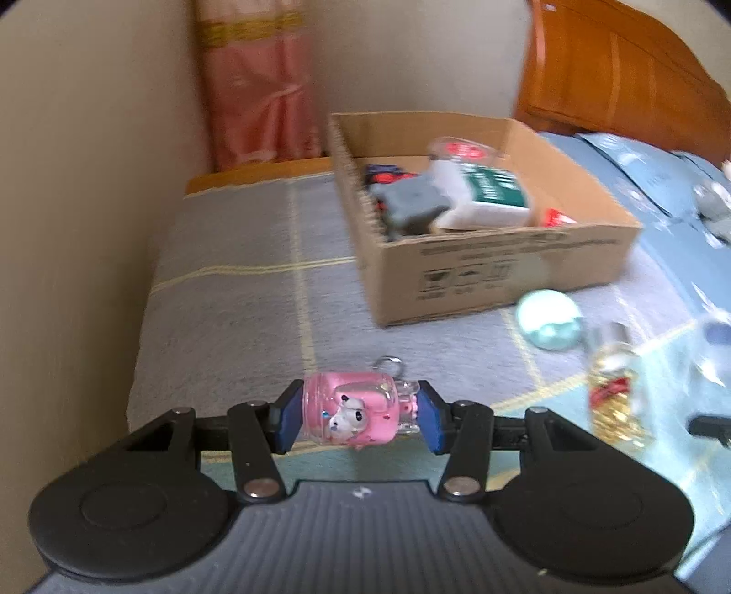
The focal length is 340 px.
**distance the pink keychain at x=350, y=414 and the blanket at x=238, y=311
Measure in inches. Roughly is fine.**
6 in

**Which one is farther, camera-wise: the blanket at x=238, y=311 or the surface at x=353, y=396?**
the blanket at x=238, y=311

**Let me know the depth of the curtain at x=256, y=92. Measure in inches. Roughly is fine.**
23 in

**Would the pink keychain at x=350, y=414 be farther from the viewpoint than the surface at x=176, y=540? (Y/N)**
Y

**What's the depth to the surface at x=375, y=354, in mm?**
228 mm

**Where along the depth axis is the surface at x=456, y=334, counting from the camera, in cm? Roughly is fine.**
24 cm

